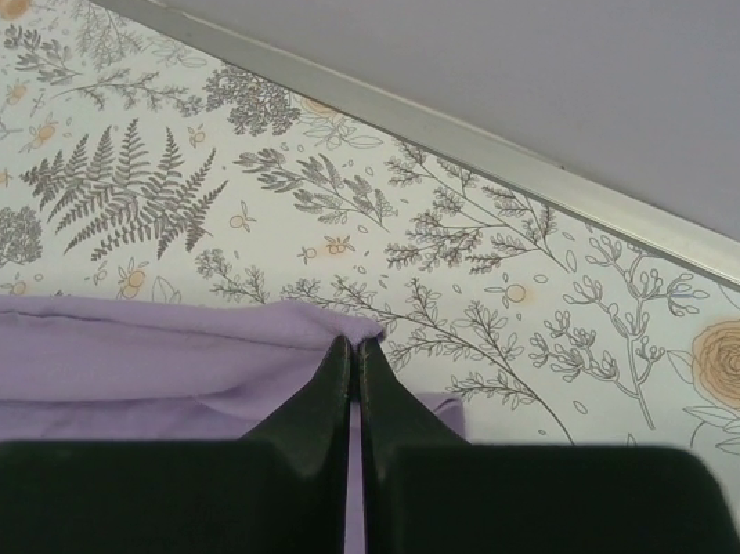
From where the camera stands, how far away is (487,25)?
253 millimetres

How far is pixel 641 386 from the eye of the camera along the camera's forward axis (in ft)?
0.759

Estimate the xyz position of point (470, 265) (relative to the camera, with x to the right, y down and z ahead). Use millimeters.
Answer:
(50, -5, 270)

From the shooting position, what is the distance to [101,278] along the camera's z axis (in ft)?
1.032

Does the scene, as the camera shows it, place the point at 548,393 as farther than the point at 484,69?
No

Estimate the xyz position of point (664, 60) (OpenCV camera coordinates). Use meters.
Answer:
(0.115, -0.085, 0.212)

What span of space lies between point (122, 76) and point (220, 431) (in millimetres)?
271

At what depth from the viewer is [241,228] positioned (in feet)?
1.012

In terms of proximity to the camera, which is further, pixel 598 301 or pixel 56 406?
pixel 56 406

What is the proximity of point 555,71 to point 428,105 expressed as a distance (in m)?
0.094

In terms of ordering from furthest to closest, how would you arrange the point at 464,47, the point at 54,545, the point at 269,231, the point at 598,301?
the point at 269,231
the point at 464,47
the point at 598,301
the point at 54,545

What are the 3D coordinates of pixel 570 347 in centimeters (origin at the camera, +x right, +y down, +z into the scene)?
(9.0, 3.2, 24.4)

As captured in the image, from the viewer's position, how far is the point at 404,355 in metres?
0.258

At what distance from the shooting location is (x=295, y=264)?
0.291m

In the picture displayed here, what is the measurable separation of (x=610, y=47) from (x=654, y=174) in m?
0.073

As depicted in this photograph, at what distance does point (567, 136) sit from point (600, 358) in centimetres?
11.7

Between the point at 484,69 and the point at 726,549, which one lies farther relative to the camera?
the point at 484,69

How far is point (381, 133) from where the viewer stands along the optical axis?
315mm

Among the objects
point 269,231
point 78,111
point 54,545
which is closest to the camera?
point 54,545

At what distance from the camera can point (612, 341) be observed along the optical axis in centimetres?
24.1

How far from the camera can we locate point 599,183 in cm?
29.4

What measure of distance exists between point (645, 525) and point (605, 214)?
264 mm

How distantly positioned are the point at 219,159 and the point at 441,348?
182 millimetres
